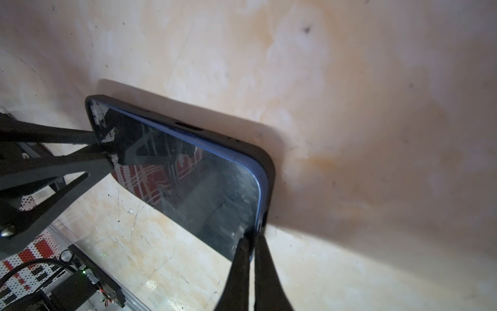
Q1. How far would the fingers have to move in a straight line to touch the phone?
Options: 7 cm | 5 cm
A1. 5 cm

